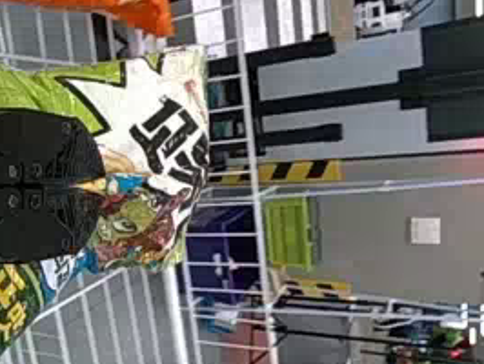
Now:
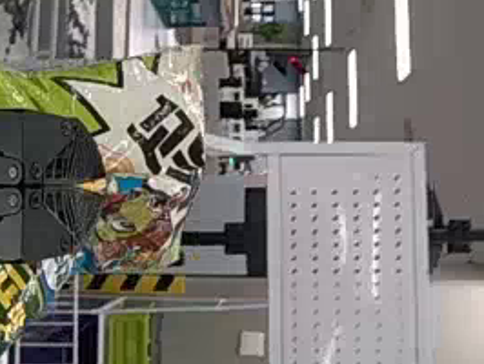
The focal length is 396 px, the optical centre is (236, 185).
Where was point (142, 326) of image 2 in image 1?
[300, 211]
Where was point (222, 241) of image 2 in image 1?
[393, 97]
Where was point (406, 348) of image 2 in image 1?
out of view
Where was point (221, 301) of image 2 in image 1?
[386, 182]
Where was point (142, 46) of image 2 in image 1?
out of view
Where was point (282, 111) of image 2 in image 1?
out of view
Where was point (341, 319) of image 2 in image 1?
out of view
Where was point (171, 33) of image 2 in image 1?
out of view
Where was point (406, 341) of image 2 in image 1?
out of view
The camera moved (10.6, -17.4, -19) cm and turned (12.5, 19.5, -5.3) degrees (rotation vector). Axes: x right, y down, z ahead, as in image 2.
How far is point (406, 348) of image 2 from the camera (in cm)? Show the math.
Match in image 1: out of view, so can't triangulate
Depth ≈ 47.1 cm
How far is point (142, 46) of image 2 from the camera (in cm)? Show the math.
Match in image 1: out of view, so can't triangulate
Depth ≈ 150.1 cm
